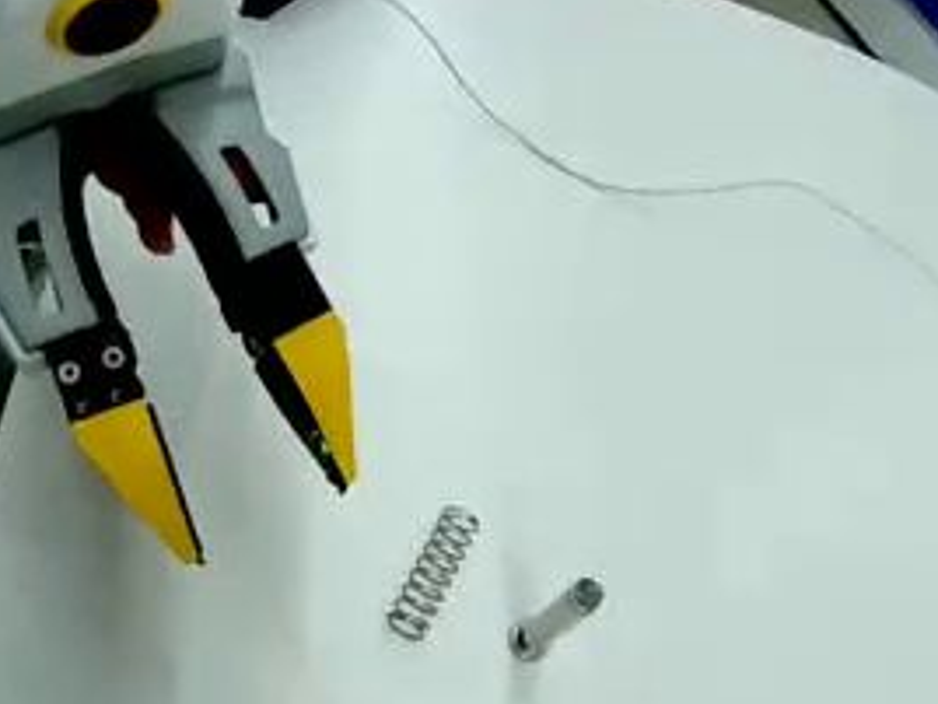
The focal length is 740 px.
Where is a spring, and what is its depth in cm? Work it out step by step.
Pixel: (456, 527)
Edge pixels: (401, 636), (464, 510)
Size in the image = √((464 - 401)² + (636 - 510)²) = 141 px
True size ≈ 5.3 cm
Distance from the camera = focal length × true size / size in the image = 740 × 5.3 / 141 = 27.8 cm
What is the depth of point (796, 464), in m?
0.33
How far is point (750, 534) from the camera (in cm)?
30.6
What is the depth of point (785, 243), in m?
0.41
